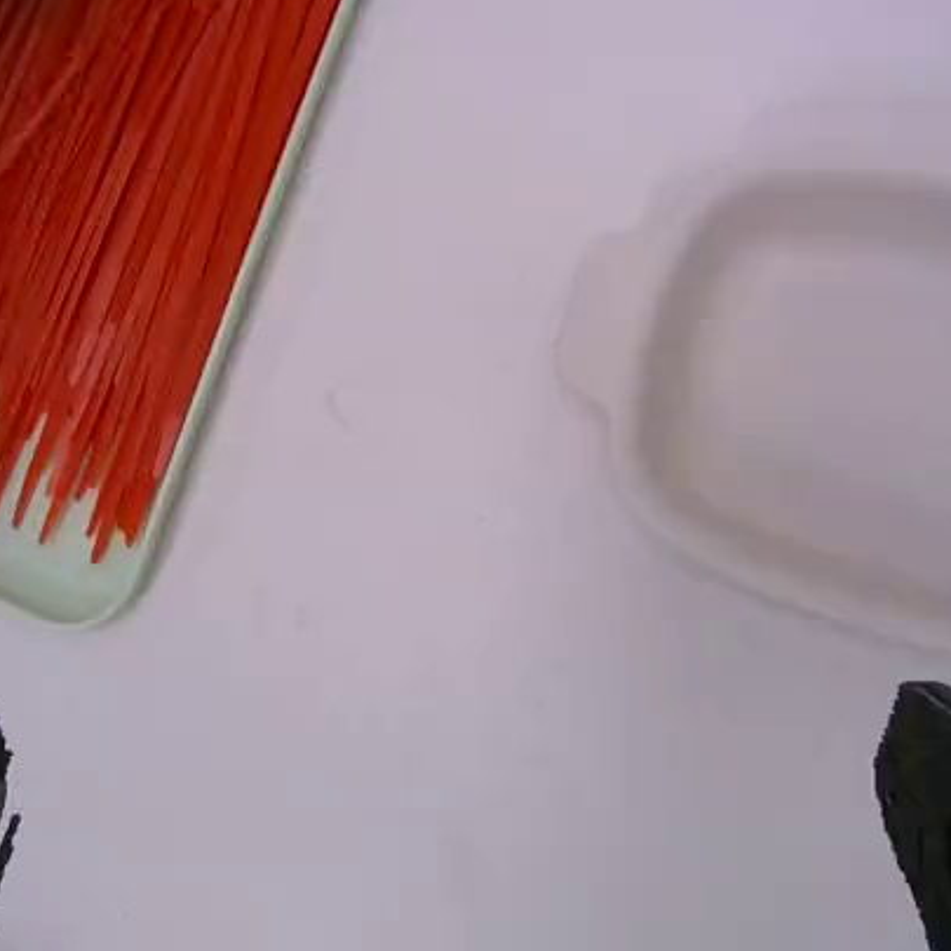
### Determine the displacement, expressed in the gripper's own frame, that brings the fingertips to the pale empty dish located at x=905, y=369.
161 mm right, 56 mm down and 224 mm forward.

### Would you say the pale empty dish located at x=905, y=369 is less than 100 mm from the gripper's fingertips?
Nope.

